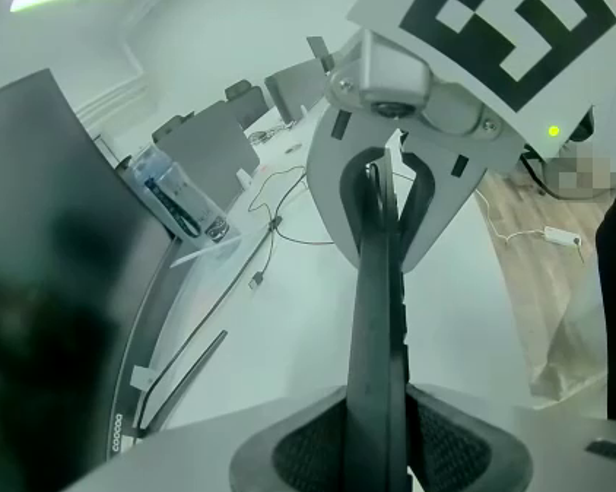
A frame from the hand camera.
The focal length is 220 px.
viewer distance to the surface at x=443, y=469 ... 1.7 in.
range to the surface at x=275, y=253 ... 16.5 in.
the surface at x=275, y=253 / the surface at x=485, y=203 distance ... 56.2 in.
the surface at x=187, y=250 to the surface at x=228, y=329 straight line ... 6.9 in.
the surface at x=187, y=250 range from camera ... 16.6 in.
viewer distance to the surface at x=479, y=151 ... 3.5 in.
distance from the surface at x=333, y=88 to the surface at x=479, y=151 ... 3.1 in.
